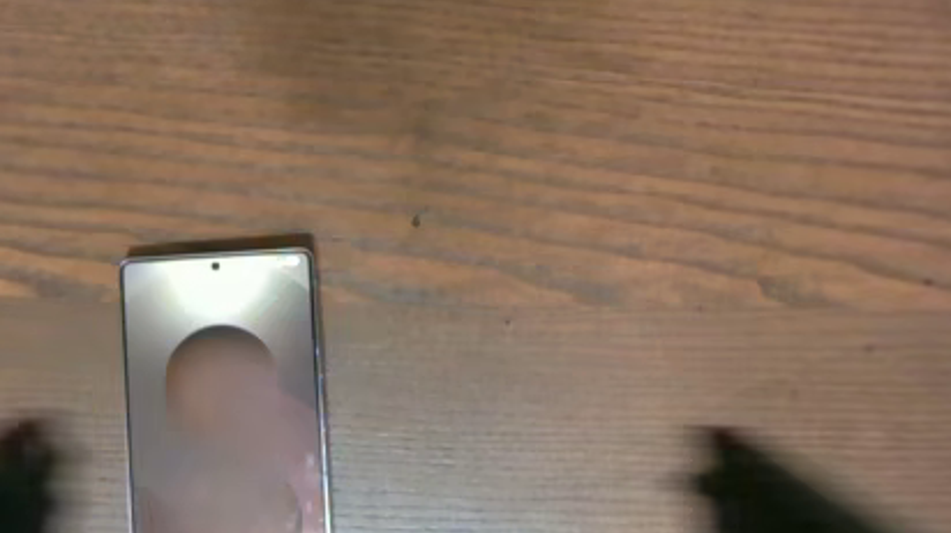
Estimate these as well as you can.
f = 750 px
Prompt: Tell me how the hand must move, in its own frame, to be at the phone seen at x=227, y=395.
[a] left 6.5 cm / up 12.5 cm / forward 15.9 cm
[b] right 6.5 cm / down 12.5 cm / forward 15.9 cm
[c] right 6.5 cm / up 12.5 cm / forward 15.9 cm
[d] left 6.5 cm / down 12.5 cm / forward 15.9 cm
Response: d

